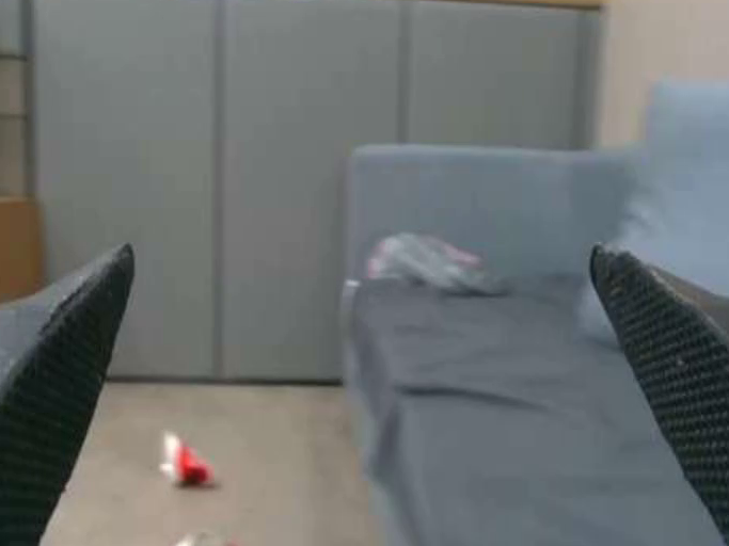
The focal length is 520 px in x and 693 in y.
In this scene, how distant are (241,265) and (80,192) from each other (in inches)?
20.87

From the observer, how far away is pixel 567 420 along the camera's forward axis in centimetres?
56.1

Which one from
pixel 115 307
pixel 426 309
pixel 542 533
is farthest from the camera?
pixel 426 309

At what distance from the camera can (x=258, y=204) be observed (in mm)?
1623

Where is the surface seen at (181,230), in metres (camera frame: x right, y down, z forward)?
(-0.579, -0.100, 1.601)

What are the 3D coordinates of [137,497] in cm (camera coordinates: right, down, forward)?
(-47.4, 35.2, 105.3)

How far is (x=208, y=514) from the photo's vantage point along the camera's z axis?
103.0 centimetres

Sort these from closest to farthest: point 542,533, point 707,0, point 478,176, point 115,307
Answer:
point 115,307
point 542,533
point 707,0
point 478,176

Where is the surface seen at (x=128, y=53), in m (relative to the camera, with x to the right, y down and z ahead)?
(-0.722, -0.503, 1.514)

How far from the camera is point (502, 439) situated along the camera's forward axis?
524mm

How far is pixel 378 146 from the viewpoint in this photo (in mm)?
1587

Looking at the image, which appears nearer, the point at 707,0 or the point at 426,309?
the point at 426,309

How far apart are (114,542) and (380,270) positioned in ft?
2.398

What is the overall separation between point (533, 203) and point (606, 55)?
0.453 m

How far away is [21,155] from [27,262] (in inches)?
10.10

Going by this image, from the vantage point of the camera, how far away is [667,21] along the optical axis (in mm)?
1412

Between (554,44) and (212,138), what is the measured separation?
1.109 meters

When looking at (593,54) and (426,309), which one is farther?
(593,54)

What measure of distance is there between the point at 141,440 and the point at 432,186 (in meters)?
0.962

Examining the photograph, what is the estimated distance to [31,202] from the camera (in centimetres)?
148.9

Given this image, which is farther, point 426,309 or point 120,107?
point 120,107

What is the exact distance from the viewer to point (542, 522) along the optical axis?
40.3cm

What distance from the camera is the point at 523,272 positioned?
1578mm
